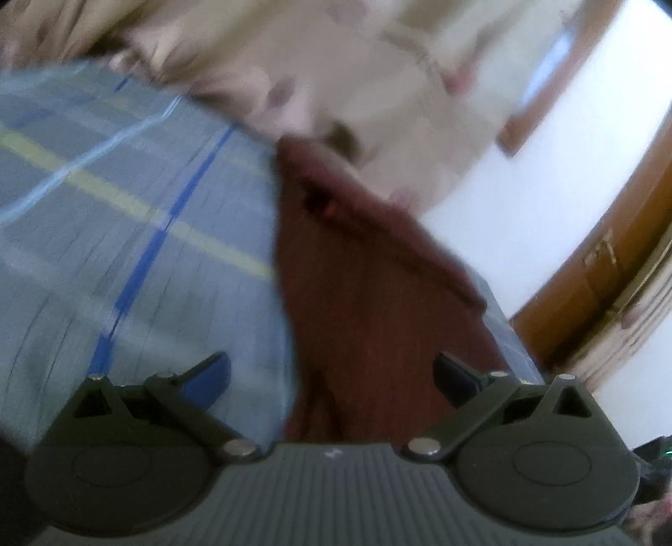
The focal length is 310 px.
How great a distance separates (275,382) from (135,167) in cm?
21.8

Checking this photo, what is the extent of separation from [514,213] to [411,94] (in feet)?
1.60

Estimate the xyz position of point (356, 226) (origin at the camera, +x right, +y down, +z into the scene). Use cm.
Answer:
(3.1, -7.1, 40.8)

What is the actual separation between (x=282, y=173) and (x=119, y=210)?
0.854 feet

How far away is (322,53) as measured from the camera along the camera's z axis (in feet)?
1.69

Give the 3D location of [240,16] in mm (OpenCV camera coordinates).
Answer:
(-149, -430, 362)

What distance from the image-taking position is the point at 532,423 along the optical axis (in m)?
0.06

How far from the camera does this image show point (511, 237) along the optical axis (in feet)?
2.74

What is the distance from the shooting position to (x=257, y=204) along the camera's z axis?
0.33 meters

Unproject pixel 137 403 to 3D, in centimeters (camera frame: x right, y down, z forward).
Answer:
(-5.8, 3.6, 7.6)

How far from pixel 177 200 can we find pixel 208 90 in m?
0.36

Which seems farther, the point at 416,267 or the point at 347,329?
the point at 416,267

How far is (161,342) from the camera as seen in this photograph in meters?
0.14

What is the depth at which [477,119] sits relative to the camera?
0.61 m

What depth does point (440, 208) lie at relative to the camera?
0.76 m

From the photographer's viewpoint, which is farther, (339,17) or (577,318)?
(577,318)

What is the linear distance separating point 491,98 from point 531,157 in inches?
8.62

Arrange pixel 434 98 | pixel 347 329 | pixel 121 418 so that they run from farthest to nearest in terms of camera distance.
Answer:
1. pixel 434 98
2. pixel 347 329
3. pixel 121 418

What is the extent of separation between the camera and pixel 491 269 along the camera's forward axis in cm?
89.3

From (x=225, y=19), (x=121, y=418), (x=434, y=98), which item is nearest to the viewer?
(x=121, y=418)

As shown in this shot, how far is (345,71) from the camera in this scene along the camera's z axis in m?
0.52

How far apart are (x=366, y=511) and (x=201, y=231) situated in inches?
9.22

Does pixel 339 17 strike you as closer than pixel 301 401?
No
